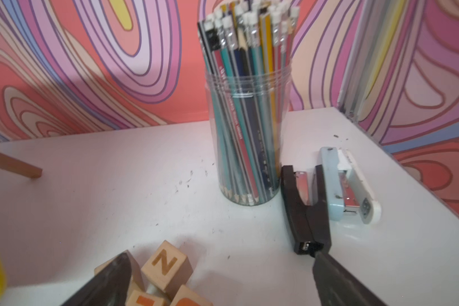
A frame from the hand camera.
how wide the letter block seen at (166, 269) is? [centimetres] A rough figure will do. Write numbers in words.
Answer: four centimetres
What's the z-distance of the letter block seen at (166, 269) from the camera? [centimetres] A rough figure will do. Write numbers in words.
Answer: seventeen centimetres
